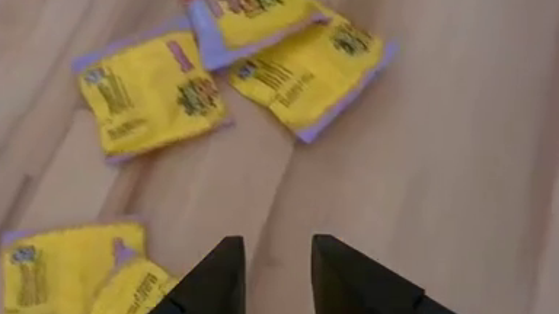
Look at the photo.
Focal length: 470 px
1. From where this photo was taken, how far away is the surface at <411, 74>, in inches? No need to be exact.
The camera is 12 inches from the surface at <411, 74>.
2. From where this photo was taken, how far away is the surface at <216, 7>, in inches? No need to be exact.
The camera is 12 inches from the surface at <216, 7>.
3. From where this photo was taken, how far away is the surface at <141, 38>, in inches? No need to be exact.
The camera is 12 inches from the surface at <141, 38>.
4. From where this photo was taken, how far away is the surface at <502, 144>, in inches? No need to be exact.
The camera is 11 inches from the surface at <502, 144>.
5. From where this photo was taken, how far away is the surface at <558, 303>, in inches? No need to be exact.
The camera is 10 inches from the surface at <558, 303>.
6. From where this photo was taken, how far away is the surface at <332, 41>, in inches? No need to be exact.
The camera is 11 inches from the surface at <332, 41>.
